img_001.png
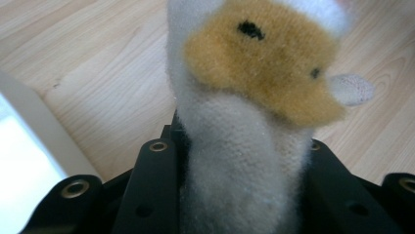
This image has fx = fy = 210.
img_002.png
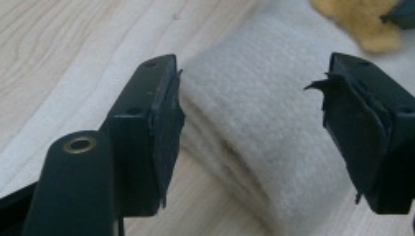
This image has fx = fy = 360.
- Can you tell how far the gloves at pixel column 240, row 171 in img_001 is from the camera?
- Along the camera's viewing axis, the gloves at pixel column 240, row 171 in img_001 is 6.1 centimetres out.
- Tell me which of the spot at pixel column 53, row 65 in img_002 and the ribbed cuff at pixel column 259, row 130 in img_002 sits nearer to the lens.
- Between the spot at pixel column 53, row 65 in img_002 and the ribbed cuff at pixel column 259, row 130 in img_002, the one closer to the camera is the ribbed cuff at pixel column 259, row 130 in img_002.
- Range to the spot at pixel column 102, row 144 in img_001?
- The spot at pixel column 102, row 144 in img_001 has a depth from the camera of 20.2 centimetres.
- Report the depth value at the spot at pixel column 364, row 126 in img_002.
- Along the camera's viewing axis, the spot at pixel column 364, row 126 in img_002 is 8.0 centimetres out.
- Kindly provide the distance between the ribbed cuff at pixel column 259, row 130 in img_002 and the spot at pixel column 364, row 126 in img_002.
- Taking depth into account, the ribbed cuff at pixel column 259, row 130 in img_002 and the spot at pixel column 364, row 126 in img_002 are 4.7 centimetres apart.
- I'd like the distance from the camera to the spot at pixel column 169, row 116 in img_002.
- As far as I can tell, the spot at pixel column 169, row 116 in img_002 is 8.7 centimetres from the camera.
